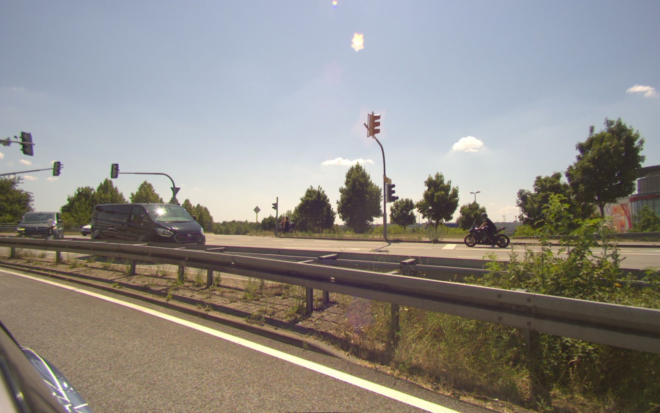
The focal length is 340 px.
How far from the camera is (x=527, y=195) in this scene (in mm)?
32680

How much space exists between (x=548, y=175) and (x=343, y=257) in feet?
93.6

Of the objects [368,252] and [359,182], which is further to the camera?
[359,182]

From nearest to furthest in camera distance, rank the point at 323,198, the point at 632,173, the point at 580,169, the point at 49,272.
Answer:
the point at 49,272, the point at 632,173, the point at 580,169, the point at 323,198

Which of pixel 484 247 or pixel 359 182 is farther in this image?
pixel 359 182

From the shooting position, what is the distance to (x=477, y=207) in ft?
149

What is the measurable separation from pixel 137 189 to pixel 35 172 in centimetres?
2087

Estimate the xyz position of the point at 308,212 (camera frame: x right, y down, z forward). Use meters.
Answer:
(-2.71, 1.17, 57.92)

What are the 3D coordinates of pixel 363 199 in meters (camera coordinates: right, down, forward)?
(4.39, -0.62, 38.73)

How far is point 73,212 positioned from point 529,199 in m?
56.0

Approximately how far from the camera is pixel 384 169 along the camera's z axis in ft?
72.7

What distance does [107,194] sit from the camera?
53.7 m

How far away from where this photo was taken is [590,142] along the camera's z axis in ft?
78.3

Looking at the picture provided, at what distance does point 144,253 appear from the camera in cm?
706

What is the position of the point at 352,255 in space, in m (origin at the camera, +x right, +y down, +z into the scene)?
(1.06, 1.84, 12.96)

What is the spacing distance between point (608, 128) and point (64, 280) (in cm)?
2993

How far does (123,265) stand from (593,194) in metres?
26.5

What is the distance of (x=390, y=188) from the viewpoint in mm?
21824

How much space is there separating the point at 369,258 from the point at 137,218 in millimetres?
8197

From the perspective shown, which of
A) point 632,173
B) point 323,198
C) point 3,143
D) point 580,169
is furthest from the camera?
point 323,198

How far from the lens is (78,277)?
7.83 meters

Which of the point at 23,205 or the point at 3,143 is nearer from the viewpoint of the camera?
the point at 3,143

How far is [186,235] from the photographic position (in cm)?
1245
